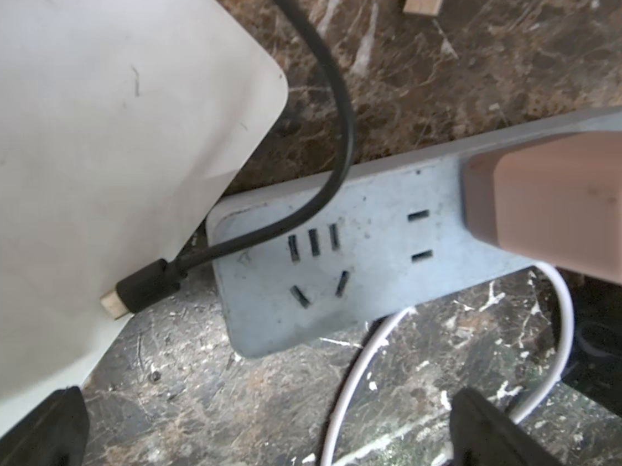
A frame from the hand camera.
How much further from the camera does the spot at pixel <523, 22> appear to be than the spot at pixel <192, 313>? 22 millimeters
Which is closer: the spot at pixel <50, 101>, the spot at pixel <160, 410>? the spot at pixel <50, 101>
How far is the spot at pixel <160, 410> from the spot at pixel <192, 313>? 36 millimeters
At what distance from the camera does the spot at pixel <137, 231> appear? 104 millimeters
